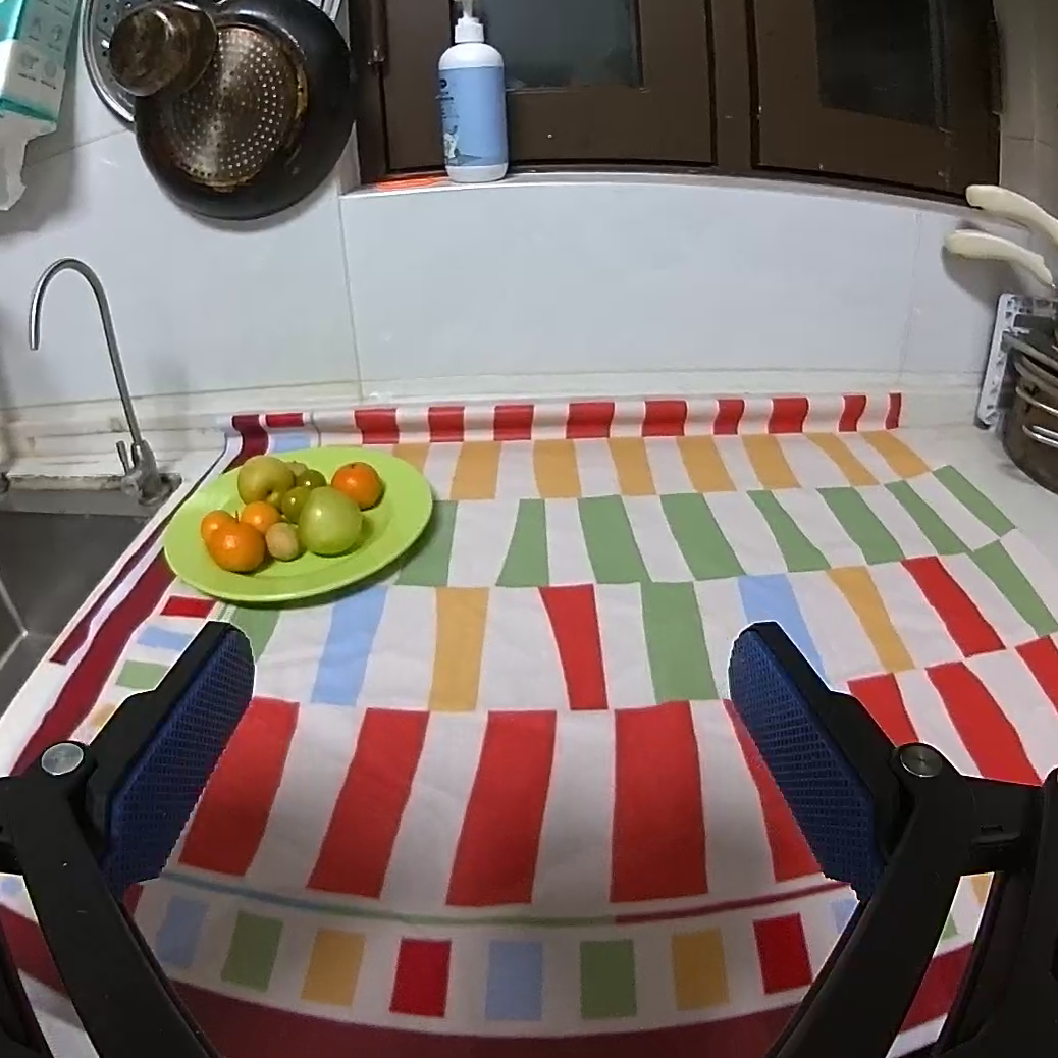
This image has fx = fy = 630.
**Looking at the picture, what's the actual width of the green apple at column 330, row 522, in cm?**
4.9

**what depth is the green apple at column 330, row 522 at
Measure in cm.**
43.5

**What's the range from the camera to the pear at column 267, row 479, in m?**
0.490

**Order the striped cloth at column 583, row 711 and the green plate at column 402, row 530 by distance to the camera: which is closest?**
striped cloth

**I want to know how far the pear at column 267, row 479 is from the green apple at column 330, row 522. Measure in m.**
0.091

